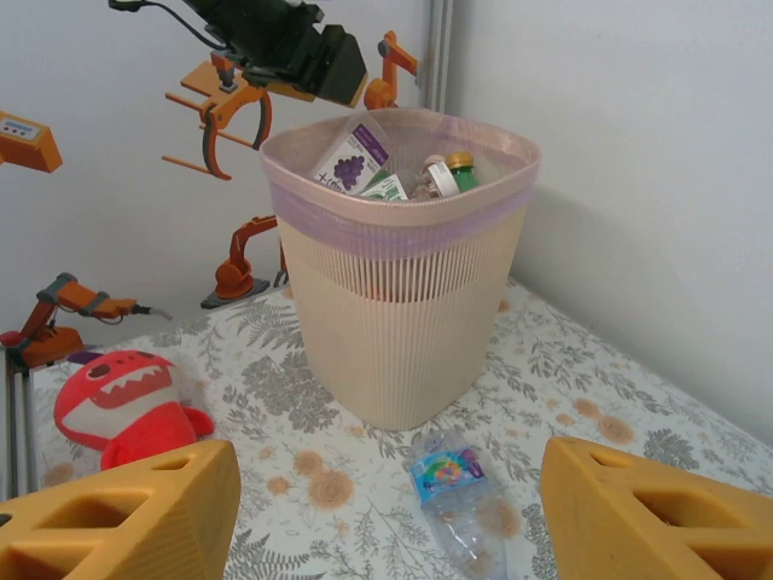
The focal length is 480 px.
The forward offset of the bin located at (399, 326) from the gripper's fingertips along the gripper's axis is 332 mm.
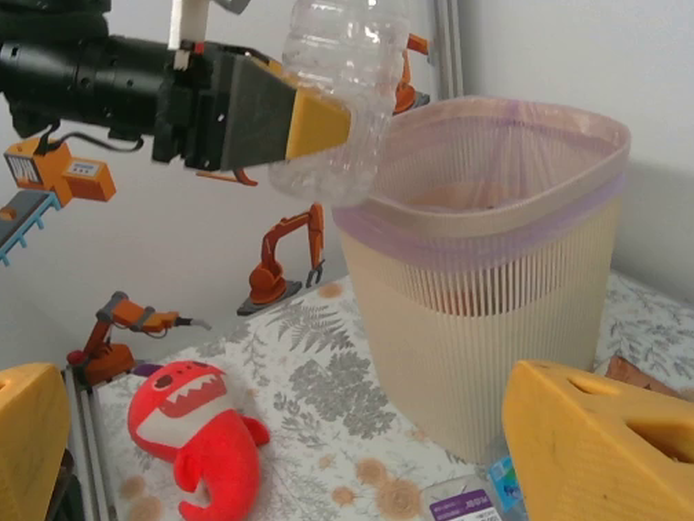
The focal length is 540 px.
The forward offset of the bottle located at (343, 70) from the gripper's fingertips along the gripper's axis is 226 mm.
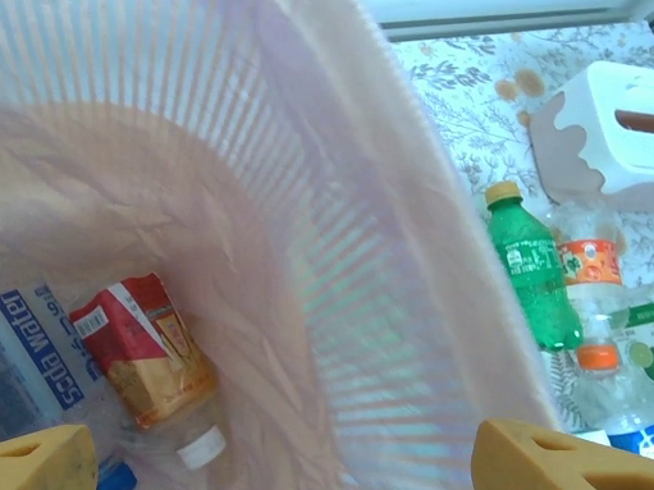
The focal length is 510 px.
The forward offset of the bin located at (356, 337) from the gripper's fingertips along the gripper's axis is 58 mm.
